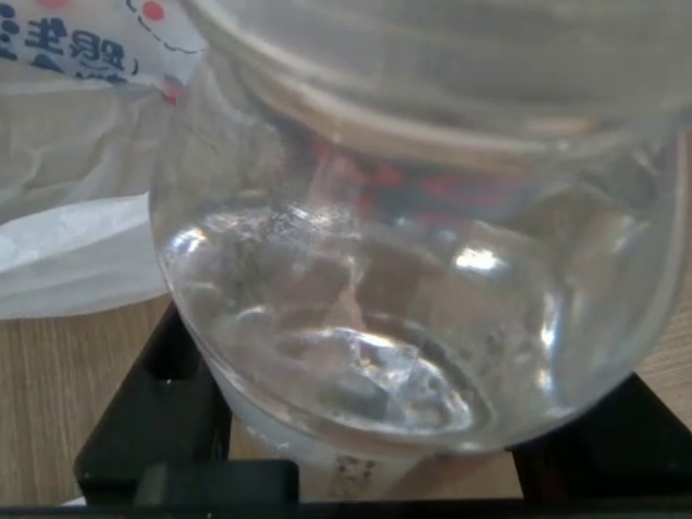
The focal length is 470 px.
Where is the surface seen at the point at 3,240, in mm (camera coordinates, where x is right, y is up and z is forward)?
(-113, 6, 147)

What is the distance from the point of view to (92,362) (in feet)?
0.718

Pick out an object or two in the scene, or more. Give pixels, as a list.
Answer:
- bottle (431, 289)

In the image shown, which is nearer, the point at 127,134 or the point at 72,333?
the point at 72,333

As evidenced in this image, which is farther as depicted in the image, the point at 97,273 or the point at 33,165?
the point at 33,165

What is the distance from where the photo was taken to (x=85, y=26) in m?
0.290

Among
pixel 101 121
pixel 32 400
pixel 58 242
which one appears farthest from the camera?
pixel 101 121

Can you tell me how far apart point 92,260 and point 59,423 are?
8.3 cm

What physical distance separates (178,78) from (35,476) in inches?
10.19

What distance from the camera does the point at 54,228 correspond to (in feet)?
0.503

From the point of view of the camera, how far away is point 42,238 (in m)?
0.151

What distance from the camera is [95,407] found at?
211mm

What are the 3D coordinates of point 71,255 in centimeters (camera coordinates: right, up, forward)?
(-9.8, 0.1, 16.1)

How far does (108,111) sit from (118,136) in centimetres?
1.9

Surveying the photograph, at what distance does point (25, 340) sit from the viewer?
20.6cm

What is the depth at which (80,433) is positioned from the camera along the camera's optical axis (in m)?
0.202

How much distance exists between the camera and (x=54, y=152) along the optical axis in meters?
0.246
